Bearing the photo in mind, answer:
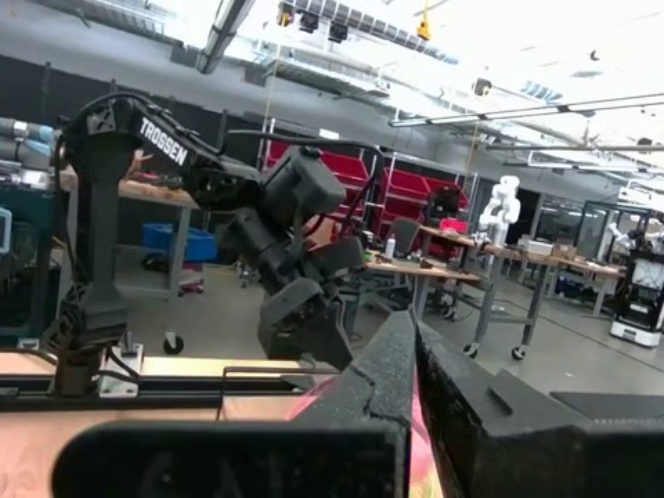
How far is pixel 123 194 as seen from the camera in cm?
253.9

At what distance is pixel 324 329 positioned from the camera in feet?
1.490

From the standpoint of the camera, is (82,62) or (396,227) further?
(82,62)

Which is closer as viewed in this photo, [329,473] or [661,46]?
[329,473]

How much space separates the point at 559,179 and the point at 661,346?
2.339 meters

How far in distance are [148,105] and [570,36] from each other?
4184mm

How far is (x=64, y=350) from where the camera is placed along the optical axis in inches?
25.41

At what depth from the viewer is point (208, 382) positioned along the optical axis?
29.81 inches

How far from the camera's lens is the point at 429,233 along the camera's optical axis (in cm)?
378.3

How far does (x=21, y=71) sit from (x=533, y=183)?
552.2 centimetres

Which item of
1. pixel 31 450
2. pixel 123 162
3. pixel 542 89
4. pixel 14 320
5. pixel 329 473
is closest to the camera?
pixel 329 473

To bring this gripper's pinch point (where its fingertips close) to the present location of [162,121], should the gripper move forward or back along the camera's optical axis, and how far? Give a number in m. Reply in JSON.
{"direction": "forward", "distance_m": 0.452}

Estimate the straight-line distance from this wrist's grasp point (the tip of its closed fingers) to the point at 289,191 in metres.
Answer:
0.365

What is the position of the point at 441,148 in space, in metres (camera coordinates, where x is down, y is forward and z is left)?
(-1.285, 5.661, -1.417)

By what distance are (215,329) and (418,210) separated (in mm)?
2566

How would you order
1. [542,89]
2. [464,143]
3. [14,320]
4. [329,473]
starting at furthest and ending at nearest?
1. [464,143]
2. [542,89]
3. [14,320]
4. [329,473]

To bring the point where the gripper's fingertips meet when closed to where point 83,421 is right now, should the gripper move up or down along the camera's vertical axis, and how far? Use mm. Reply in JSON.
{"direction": "down", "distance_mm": 214}

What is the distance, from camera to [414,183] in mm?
4780

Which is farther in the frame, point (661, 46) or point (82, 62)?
point (82, 62)

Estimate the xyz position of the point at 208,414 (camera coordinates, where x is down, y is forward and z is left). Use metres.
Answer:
(0.252, 0.692, 0.187)

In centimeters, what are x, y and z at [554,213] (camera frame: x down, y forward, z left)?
(-44.4, 544.0, -279.7)

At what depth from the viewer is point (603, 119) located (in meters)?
4.756

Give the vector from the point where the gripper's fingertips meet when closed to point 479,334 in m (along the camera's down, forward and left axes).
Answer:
(0.664, 3.409, -1.169)

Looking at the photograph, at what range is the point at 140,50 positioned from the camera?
4.849 m

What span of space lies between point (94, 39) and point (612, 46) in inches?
194.63

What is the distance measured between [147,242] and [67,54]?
252.7 cm

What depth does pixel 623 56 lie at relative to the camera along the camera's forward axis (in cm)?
373.4
